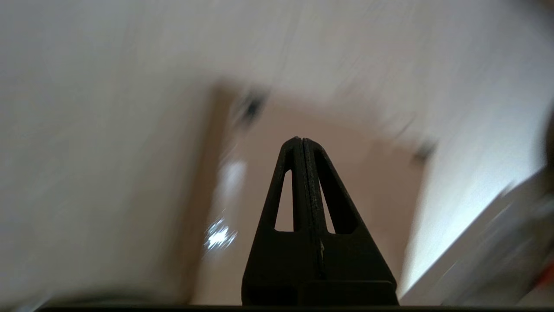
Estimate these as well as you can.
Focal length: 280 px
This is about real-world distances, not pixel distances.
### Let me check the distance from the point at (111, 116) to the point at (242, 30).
0.231 m

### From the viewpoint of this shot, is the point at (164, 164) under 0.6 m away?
yes

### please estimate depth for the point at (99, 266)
0.462 m

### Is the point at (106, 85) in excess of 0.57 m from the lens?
no

